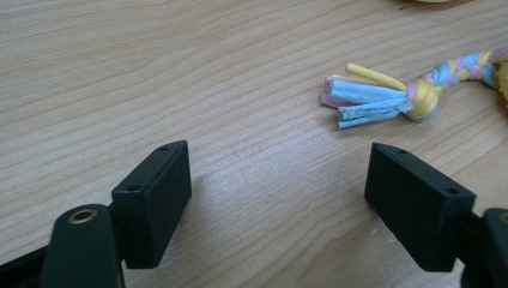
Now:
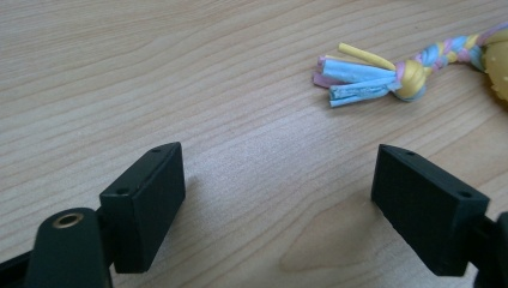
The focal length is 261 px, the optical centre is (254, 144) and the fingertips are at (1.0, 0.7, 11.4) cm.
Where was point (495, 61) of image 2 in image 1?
out of view
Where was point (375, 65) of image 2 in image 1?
[385, 85]
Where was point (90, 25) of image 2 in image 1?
[93, 44]
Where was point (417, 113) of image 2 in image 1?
[429, 134]
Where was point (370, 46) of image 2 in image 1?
[378, 63]
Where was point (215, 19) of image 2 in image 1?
[218, 37]
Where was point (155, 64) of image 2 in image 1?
[158, 83]
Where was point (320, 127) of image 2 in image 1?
[328, 150]
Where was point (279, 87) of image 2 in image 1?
[285, 106]
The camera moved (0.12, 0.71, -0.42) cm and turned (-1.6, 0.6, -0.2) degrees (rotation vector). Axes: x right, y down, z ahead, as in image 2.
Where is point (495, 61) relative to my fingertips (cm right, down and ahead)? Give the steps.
In image 1: out of view, so can't triangulate
Depth by eye ≈ 12.4 cm
Right of the camera ≈ 11.6 cm
Down from the camera ≈ -4.0 cm
Offset = (right, down, depth) − fingertips = (11.6, -4.0, 12.4) − (1.0, 0.7, 11.4) = (10.6, -4.7, 1.0) cm
Would closing now pinch that exact spot? no
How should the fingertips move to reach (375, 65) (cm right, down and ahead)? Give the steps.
In image 1: (385, 85)
Lens distortion: small
Without the rotation = (385, 85) rotated by (1.6, -0.6, 0.2) degrees = (383, 78)
Shift in y = 78 − 65 = 13 px
Pixels from centre = 78 − 144 = -66 px
Depth = (focal length × move down − pixels from centre × move ahead) ÷ shift = (261 × 0.71 − (-66) × (-0.42)) ÷ 13 = (185.31 − 27.72) ÷ 13 = 157.59 ÷ 13 = 12.1 cm
Right of the camera = (x − centre x) × depth ÷ focal length = (375 − 254) × 12.1 ÷ 261 = 5.6 cm
Down from the camera = (y − centre y) × depth ÷ focal length = (65 − 144) × 12.1 ÷ 261 = -3.7 cm
Offset = (right, down, depth) − fingertips = (5.6, -3.7, 12.1) − (1.0, 0.7, 11.4) = (4.6, -4.4, 0.7) cm
Would closing now pinch that exact spot? no
